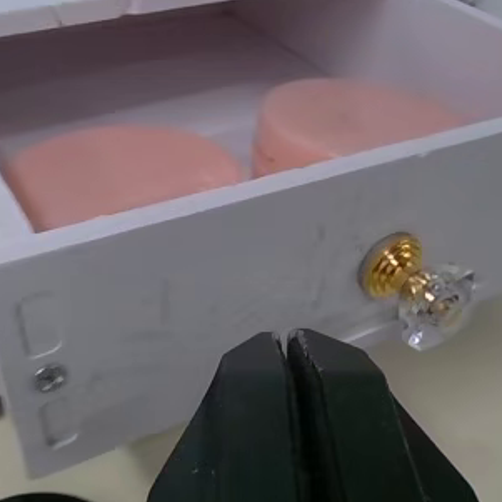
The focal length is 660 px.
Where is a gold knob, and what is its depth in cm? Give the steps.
Location: (396, 262)
Endpoints: (364, 293), (415, 237)
Size in the image = sqrt((415 - 364)**2 + (293 - 237)**2) = 76 px
Real size ~ 1.5 cm
Distance = focal length * real size / size in the image = 660 * 1.5 / 76 = 13.0 cm
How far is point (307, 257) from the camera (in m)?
0.12
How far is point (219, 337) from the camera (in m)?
0.12
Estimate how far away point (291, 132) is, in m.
0.16
